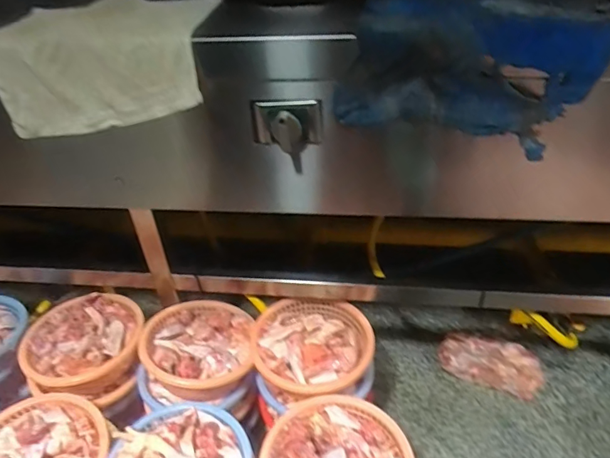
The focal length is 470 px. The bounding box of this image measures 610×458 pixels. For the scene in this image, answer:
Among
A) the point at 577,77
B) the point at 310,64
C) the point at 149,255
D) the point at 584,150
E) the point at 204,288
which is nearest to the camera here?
the point at 577,77

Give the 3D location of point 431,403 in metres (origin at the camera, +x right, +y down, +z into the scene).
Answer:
(0.268, 0.372, 1.006)

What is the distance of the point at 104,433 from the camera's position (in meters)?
0.710

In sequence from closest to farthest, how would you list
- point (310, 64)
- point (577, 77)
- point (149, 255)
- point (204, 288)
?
1. point (577, 77)
2. point (310, 64)
3. point (204, 288)
4. point (149, 255)

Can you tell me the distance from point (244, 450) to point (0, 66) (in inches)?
24.46

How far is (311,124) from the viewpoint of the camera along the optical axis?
0.616 metres

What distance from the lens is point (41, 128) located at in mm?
674

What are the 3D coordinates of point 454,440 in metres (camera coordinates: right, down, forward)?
(0.295, 0.416, 0.930)

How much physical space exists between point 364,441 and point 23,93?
678 millimetres

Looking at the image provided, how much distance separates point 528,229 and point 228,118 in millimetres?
764

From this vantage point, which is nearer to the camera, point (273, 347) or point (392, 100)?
point (392, 100)

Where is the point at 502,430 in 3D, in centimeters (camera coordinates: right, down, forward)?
(39.3, 40.0, 94.0)

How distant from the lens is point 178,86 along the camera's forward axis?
1.955ft

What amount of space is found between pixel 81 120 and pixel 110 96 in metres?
0.069

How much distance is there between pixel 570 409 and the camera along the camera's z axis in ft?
3.173

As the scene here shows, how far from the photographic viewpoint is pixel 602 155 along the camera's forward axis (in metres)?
1.833

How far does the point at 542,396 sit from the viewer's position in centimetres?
98.2

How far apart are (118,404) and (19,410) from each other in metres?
0.183

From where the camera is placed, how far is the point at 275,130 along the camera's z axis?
0.605m

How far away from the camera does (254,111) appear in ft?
2.076

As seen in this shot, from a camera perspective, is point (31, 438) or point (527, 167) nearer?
point (31, 438)

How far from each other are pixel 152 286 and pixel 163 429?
29.5 centimetres
